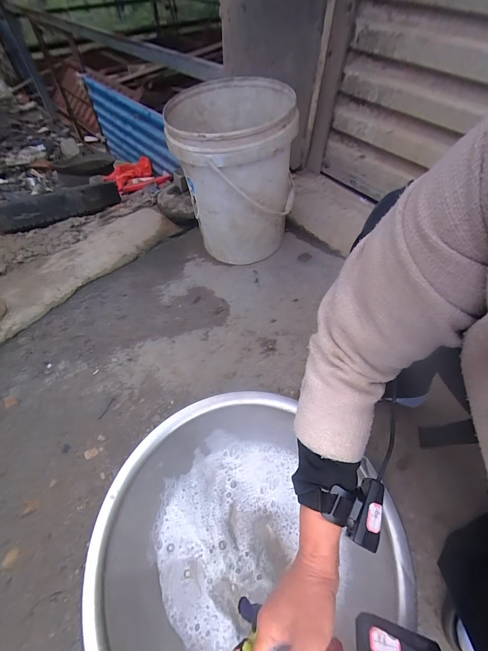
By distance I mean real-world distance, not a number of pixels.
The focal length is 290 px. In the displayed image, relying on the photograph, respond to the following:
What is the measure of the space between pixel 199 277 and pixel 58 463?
0.556 meters

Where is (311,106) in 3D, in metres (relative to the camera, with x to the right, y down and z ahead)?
(0.197, -0.639, 0.844)

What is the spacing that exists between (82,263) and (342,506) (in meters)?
0.904

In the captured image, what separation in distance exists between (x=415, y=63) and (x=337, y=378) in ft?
2.497

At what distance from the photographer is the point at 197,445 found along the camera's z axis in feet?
1.782

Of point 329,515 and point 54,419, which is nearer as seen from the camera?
point 329,515

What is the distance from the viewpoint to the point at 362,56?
70.5cm

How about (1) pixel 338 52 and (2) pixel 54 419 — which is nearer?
(2) pixel 54 419

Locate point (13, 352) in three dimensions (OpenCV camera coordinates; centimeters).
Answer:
(-59.7, 7.0, 74.9)

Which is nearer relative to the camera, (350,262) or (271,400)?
(350,262)

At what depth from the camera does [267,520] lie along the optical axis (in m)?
0.503

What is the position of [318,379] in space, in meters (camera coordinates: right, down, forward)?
(0.085, 0.061, 0.328)

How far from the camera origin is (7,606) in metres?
0.465

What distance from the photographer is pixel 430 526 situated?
0.501 meters

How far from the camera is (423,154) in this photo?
724 mm

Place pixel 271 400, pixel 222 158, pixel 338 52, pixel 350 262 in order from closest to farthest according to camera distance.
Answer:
pixel 350 262 < pixel 271 400 < pixel 222 158 < pixel 338 52

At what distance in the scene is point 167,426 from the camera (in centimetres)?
48.0

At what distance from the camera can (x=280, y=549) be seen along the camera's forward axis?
48.0 centimetres

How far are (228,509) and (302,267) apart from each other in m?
0.641

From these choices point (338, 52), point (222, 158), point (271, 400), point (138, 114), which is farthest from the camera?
point (138, 114)

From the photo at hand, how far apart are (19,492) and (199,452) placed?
356 millimetres

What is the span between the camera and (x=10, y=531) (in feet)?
1.713

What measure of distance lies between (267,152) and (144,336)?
1.692 feet
